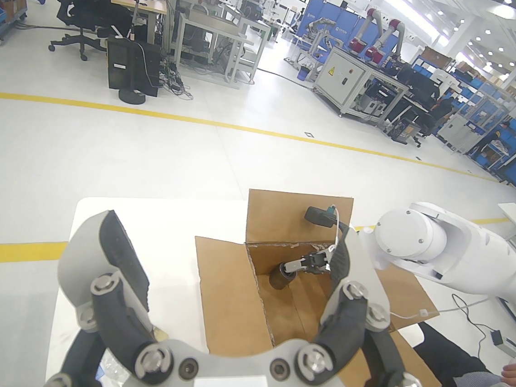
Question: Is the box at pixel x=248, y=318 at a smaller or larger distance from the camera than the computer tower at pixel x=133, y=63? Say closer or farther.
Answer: Closer

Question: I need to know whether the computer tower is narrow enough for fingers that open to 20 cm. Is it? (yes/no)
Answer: No

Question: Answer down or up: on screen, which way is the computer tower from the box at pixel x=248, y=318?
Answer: Up

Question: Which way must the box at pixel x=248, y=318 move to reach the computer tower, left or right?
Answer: Left

